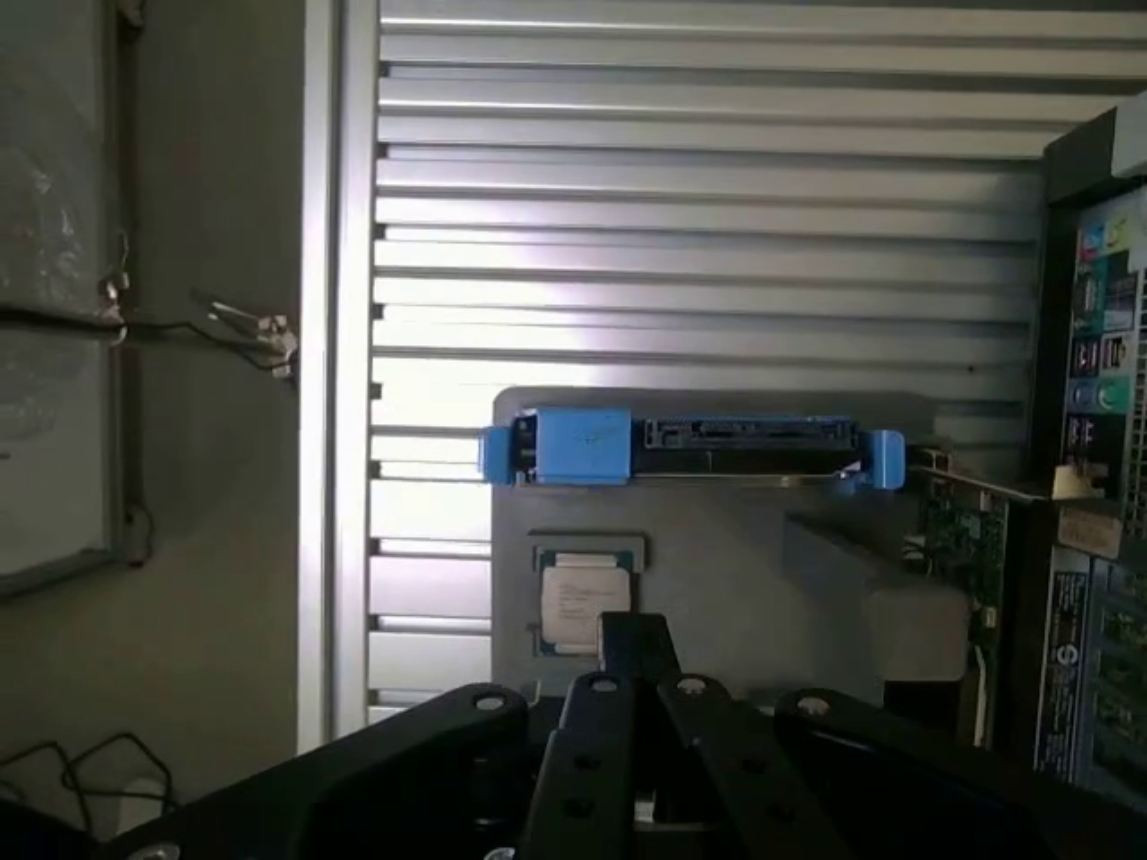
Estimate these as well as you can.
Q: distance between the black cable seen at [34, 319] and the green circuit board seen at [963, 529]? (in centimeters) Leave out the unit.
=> 54.2
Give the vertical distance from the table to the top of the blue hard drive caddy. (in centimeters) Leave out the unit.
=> 16.7
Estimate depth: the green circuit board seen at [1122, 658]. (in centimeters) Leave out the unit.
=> 31.0
